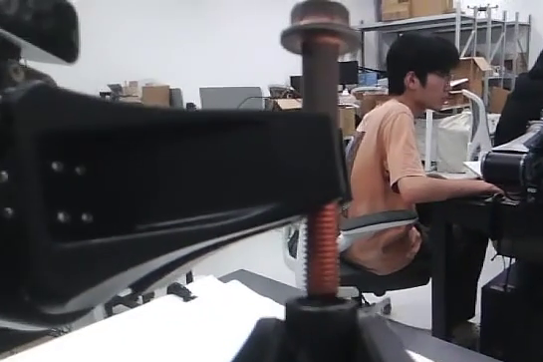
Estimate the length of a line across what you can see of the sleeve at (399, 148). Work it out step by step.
True span: about 9.4 cm
Edges: (385, 152), (417, 145)
Span in pixels = sqrt((417 - 385)^2 + (152 - 145)^2) = 33 px
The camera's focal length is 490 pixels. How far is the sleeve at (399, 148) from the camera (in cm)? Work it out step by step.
Depth = focal length * true span / span in pixels = 490 * 9.4 / 33 = 139.6 cm
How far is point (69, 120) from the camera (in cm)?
11.7
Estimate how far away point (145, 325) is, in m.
0.772
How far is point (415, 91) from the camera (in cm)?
160.3
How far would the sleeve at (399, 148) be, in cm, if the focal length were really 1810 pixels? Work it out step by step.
Depth = focal length * true span / span in pixels = 1810 * 9.4 / 33 = 515.6 cm
